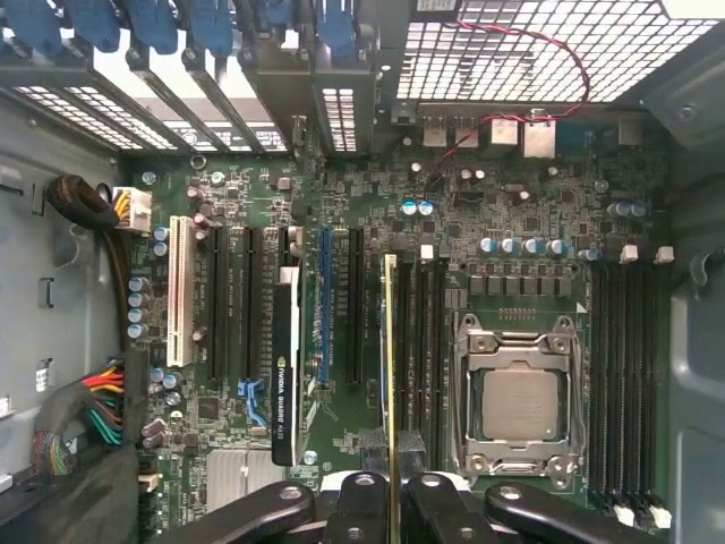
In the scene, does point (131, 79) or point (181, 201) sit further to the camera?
point (181, 201)

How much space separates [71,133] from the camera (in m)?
0.222

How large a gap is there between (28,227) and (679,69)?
293 mm

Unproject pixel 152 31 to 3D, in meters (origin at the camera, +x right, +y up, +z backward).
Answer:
(-0.071, 0.084, -0.150)

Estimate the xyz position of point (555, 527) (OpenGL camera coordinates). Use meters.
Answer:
(0.042, -0.054, -0.097)

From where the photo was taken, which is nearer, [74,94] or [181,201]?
[74,94]

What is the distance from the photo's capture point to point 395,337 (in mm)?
263

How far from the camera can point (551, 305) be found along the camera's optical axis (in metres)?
0.265

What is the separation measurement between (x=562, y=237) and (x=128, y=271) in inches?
10.17

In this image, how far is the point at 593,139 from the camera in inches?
10.41

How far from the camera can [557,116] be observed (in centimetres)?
24.0

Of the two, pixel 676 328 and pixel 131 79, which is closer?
pixel 131 79

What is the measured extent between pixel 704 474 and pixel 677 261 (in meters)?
0.118

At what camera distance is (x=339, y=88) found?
0.566ft

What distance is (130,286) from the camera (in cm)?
25.9

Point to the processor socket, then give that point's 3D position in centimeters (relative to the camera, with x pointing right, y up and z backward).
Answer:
[520,406], at (9.2, -7.4, -25.8)

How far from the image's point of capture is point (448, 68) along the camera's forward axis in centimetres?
19.6

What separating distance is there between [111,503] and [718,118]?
13.03 inches
